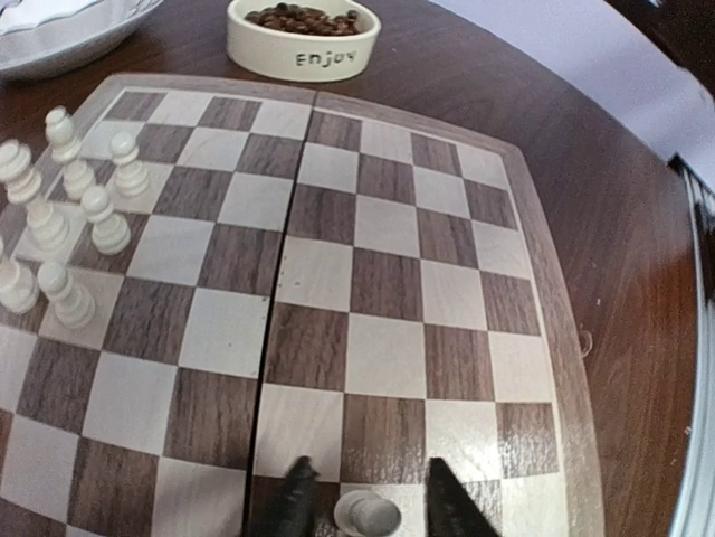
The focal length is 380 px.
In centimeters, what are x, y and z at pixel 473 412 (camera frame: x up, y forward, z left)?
(-5.0, 13.1, -3.9)

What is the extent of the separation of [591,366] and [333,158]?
184 mm

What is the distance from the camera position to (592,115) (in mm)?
396

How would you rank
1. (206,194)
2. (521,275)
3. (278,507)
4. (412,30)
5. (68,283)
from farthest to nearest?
1. (412,30)
2. (521,275)
3. (206,194)
4. (68,283)
5. (278,507)

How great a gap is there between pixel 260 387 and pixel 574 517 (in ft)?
0.44

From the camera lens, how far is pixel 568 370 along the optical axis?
152 mm

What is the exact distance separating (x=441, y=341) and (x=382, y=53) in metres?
0.30

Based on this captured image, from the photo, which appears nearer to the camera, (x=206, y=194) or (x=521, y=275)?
(x=206, y=194)

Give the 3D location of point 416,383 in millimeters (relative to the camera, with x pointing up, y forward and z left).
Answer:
(-37, 132, -17)

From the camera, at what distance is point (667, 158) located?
44.2cm

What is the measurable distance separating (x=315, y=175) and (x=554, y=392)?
0.481 feet

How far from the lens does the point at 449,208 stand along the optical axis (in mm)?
184

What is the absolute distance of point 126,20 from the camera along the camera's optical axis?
19.8cm

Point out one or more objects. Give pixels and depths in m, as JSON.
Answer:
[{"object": "checkered wooden board", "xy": [391, 279], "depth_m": 0.152}, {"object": "cream wooden chessman", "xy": [369, 516], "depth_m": 0.081}]

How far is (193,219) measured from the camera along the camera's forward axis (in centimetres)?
14.3

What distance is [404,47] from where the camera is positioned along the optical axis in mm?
338

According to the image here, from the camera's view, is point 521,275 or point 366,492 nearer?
point 366,492

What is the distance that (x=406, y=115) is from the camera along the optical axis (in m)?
0.22
